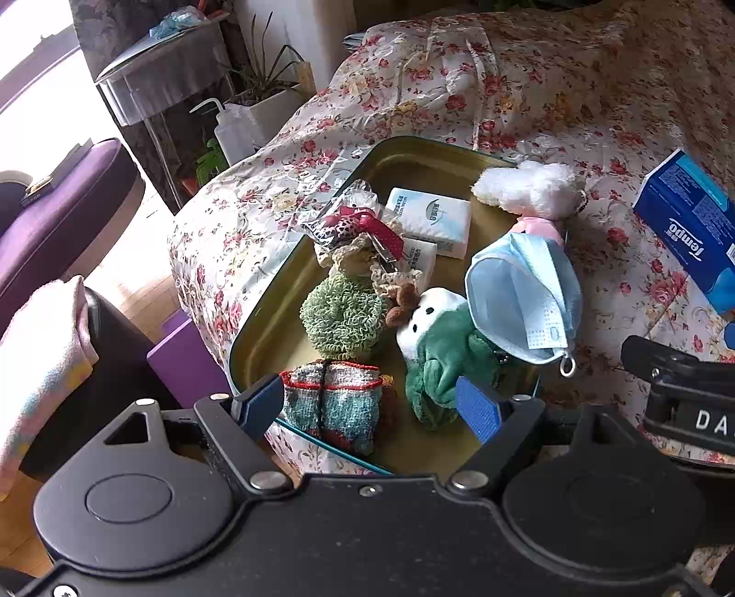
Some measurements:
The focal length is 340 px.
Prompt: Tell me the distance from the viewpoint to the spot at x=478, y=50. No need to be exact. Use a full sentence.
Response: The estimated depth of the spot at x=478, y=50 from the camera is 34 centimeters.

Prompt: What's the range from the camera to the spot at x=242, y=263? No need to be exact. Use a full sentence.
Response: In this image, the depth of the spot at x=242, y=263 is roughly 32 centimeters.

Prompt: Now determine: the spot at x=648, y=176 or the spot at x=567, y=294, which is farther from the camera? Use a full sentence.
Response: Ranking the spot at x=648, y=176 and the spot at x=567, y=294 by depth, the farther comes out as the spot at x=648, y=176.

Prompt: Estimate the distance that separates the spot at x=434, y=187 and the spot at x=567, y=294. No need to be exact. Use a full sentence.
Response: Measured in 3D, the distance from the spot at x=434, y=187 to the spot at x=567, y=294 is 20 centimeters.

